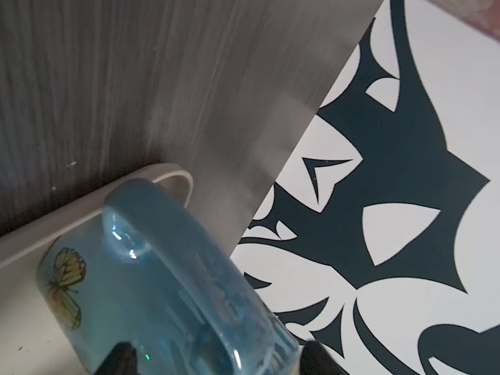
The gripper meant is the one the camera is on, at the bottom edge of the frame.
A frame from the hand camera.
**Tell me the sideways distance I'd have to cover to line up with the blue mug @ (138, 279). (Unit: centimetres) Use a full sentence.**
The lateral move that lines the hand up with the blue mug @ (138, 279) is 3.1 cm to the left.

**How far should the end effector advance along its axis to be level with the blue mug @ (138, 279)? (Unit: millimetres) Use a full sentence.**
Measured along the approach axis, the fingertips are short of the blue mug @ (138, 279) by 46 mm.

